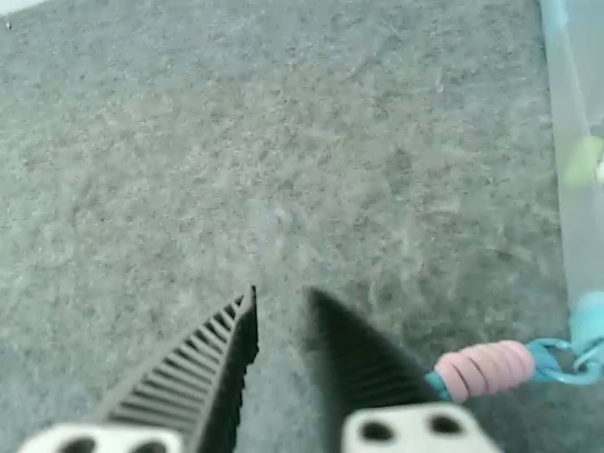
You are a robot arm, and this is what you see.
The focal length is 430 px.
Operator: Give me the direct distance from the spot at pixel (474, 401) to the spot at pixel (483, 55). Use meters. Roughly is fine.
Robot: 0.18 m
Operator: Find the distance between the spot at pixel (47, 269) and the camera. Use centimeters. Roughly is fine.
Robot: 22 cm
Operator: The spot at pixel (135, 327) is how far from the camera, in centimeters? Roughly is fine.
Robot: 19 cm
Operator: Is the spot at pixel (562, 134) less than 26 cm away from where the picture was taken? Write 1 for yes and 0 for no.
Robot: 1
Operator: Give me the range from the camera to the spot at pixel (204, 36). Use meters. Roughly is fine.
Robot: 0.29 m
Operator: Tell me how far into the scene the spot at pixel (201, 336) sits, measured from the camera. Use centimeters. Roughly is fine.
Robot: 10 cm
